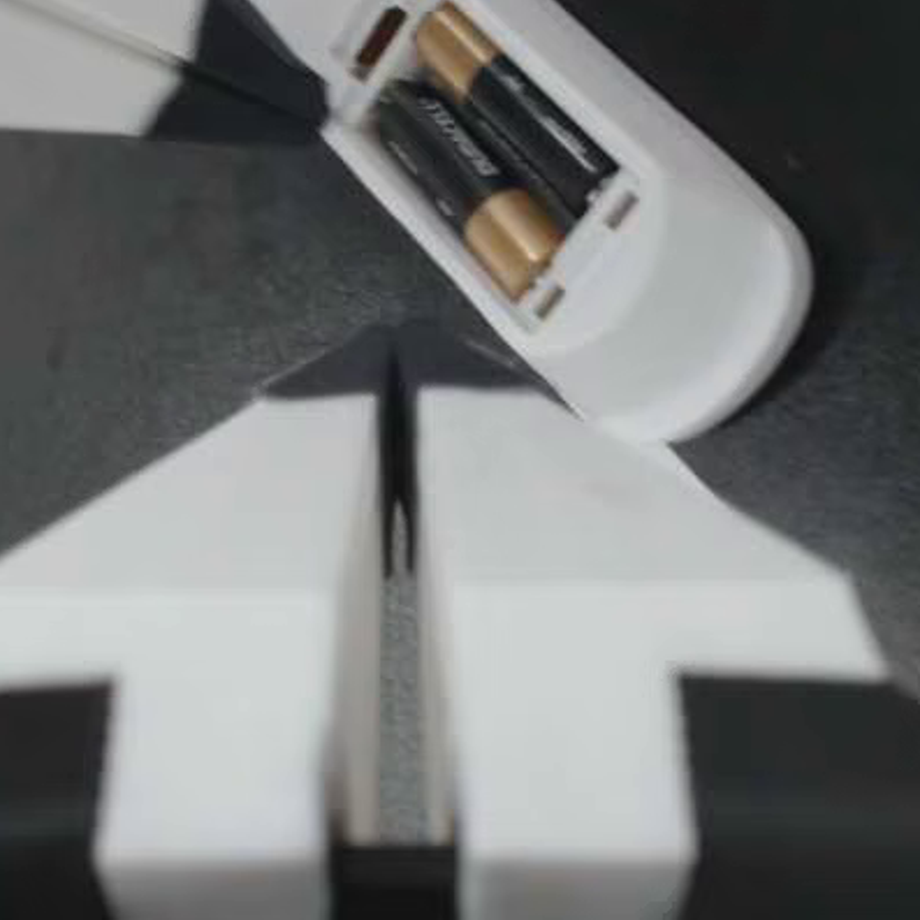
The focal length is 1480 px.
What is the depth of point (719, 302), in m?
0.233
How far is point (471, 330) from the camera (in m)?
0.284
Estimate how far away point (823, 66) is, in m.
0.239
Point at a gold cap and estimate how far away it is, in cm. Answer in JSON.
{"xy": [455, 49], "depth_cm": 25.8}
